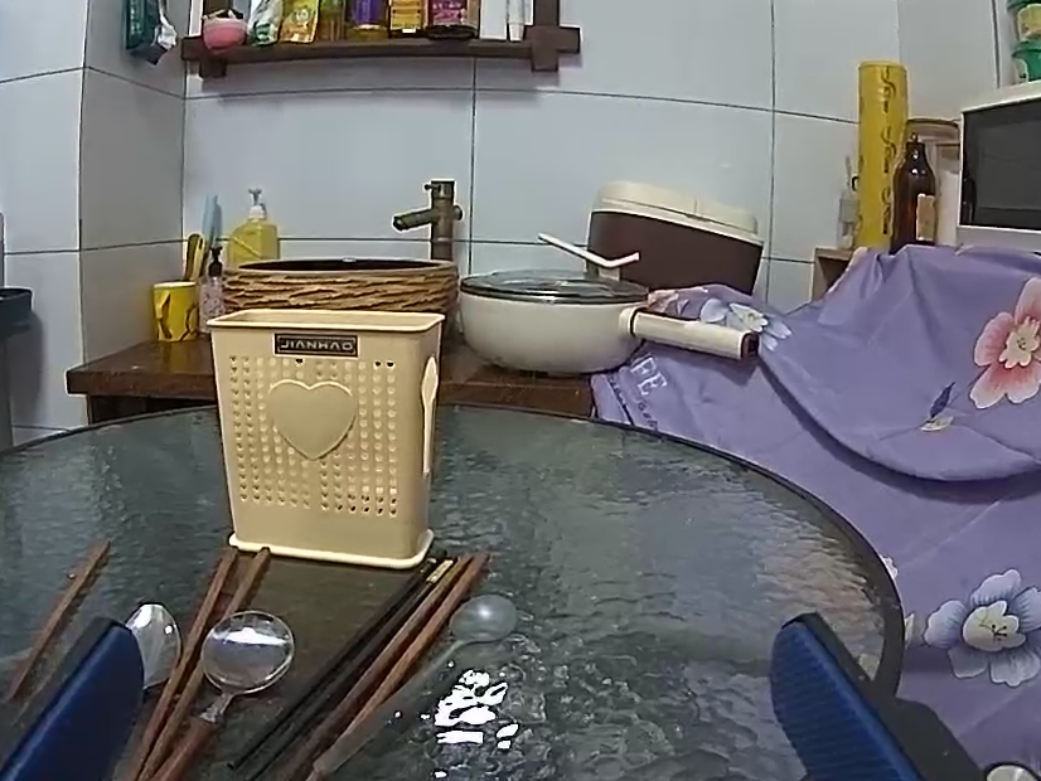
Prompt: Could the gripper sweep through the whole right half of the photo and hit the cream perforated utensil holder at 329,397? Format: JSON
Response: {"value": "no"}

Prompt: Would it be wrong to say the cream perforated utensil holder at 329,397 is in the right half of the picture? Format: JSON
Response: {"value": "yes"}

